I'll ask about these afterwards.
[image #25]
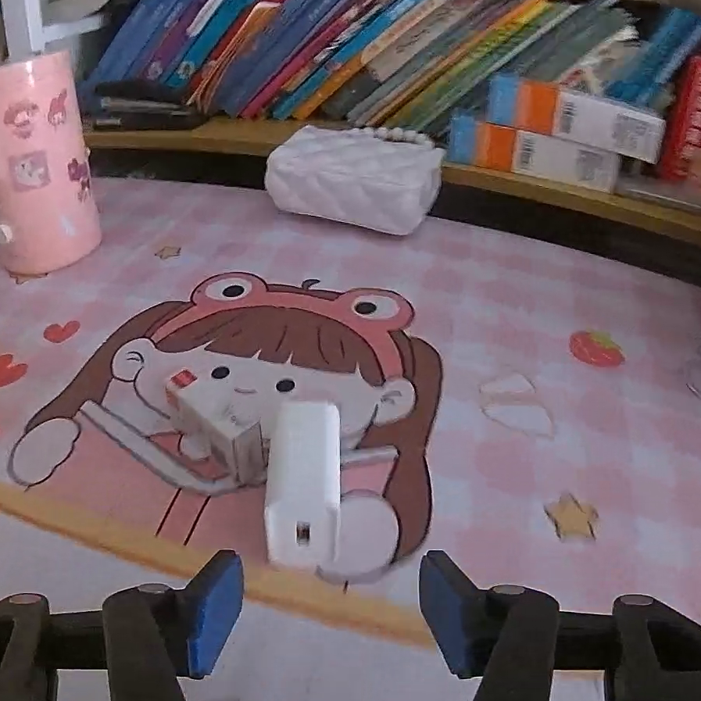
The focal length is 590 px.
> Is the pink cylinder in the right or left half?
left
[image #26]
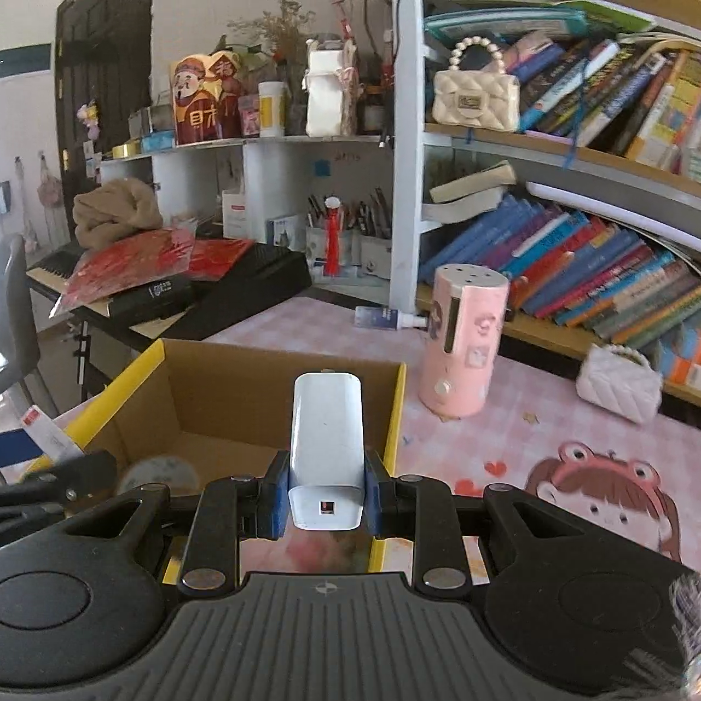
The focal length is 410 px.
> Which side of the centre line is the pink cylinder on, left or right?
right
